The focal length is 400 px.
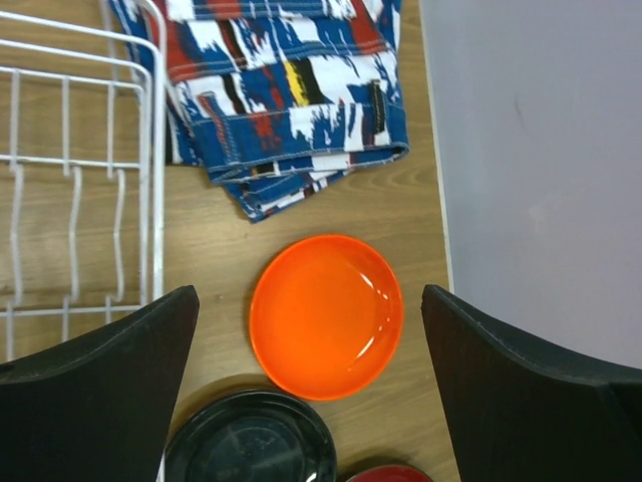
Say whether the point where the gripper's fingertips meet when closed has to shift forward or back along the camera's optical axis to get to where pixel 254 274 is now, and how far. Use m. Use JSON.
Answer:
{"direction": "forward", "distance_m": 0.203}

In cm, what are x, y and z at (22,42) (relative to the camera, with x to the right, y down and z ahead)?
(-22.6, -15.0, 29.3)

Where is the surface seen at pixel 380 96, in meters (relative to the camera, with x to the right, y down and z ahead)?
(0.049, -0.126, 0.340)

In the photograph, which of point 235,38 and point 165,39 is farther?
point 235,38

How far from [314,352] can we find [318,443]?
7.8cm

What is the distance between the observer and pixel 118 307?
1.003 feet

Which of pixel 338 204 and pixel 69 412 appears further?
pixel 338 204

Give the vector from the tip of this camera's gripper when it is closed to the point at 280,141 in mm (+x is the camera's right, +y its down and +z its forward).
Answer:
(-30, -103, 175)

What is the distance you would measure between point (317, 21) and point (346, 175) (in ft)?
0.449

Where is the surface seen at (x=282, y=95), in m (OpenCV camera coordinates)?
(-0.034, -0.121, 0.324)

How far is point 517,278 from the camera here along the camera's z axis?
394mm

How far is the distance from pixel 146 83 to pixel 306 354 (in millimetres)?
266

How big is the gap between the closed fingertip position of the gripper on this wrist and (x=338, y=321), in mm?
235

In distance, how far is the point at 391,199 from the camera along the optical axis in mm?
405

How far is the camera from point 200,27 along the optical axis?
0.995 feet

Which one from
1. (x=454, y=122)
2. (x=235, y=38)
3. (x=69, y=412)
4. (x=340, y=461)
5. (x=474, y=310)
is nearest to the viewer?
(x=69, y=412)

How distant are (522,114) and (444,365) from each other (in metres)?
0.329

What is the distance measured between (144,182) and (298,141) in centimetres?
12.9

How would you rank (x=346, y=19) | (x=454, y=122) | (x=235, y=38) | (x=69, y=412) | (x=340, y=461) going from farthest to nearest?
(x=454, y=122)
(x=340, y=461)
(x=346, y=19)
(x=235, y=38)
(x=69, y=412)

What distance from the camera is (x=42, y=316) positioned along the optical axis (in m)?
0.293

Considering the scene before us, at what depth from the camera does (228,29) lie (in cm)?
31.3

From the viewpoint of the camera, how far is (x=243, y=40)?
12.56 inches

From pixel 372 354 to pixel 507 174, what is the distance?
0.223m

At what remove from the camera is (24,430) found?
6.4 centimetres

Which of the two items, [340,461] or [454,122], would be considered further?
[454,122]

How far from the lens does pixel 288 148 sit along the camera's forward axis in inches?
12.83

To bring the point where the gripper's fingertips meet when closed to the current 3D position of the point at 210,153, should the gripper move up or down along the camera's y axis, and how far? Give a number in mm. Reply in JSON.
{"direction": "up", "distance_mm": 89}
